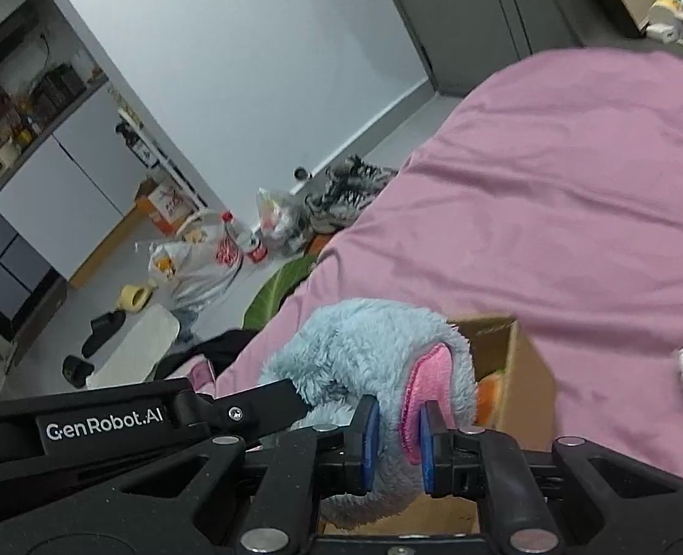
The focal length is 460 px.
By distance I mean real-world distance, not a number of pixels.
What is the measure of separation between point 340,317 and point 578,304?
23.0cm

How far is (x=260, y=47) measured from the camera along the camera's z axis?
125.6 centimetres

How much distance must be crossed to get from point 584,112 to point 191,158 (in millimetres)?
1095

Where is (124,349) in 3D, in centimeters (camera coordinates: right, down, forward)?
(-79.5, 24.8, 152.9)

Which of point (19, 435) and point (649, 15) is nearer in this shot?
point (19, 435)

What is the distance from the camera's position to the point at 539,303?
33.0 centimetres

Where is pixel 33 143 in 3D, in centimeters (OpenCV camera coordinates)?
(-163.4, -70.4, 194.1)

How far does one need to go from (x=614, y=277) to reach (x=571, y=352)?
7.5 cm

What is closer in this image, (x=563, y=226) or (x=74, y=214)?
(x=563, y=226)

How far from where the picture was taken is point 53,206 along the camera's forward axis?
204.7cm

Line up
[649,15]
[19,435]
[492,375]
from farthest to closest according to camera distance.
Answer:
[649,15] > [492,375] > [19,435]

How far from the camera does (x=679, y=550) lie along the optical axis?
4.1 cm

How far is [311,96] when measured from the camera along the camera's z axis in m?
1.407

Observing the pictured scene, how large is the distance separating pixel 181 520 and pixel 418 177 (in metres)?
0.503

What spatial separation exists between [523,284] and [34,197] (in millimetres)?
2421

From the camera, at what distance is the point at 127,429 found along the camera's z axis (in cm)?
10.5

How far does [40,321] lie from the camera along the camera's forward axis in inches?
93.31

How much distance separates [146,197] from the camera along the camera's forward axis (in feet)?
5.610

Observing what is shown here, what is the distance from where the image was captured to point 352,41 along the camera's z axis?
4.623ft

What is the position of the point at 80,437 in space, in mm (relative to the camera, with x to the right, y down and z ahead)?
(-67, 39, 98)

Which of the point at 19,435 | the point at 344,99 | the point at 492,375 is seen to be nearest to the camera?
the point at 19,435

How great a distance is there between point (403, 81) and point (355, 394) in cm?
164.2

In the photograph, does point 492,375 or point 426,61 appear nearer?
point 492,375
